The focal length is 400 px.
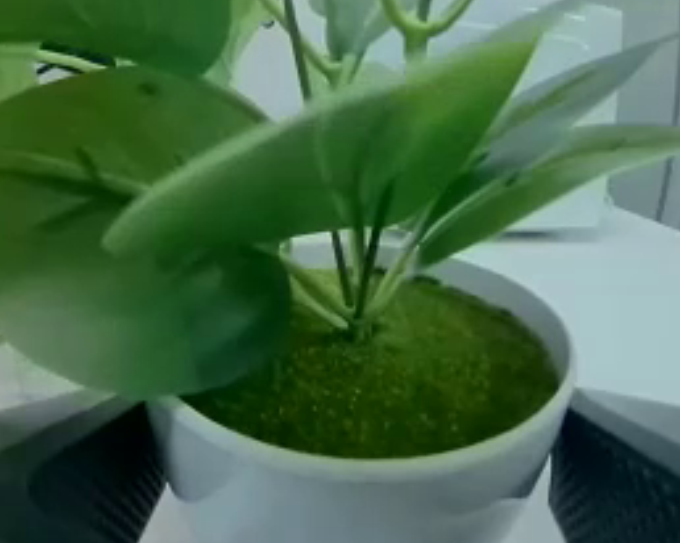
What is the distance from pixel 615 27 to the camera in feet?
1.01

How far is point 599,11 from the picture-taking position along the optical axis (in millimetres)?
303

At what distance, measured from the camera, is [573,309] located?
25.8 centimetres

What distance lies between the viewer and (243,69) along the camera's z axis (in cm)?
95.6
